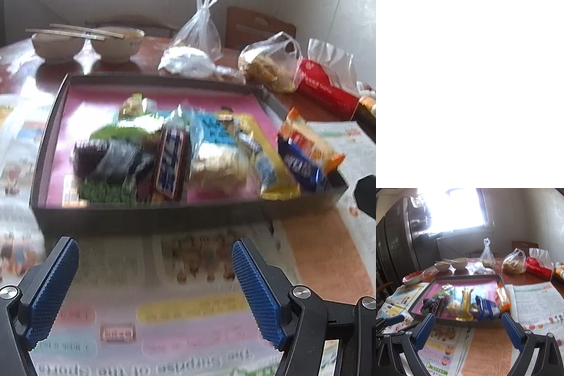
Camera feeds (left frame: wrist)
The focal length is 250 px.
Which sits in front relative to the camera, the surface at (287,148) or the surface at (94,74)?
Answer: The surface at (287,148)
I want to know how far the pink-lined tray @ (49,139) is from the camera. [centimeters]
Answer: 20.3 cm
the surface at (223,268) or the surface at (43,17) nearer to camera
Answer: The surface at (223,268)
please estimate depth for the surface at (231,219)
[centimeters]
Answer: 20.7 cm
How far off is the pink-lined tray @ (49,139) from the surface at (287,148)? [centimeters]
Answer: 22.7 cm
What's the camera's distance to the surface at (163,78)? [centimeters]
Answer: 33.2 cm
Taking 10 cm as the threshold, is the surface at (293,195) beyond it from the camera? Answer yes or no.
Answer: Yes
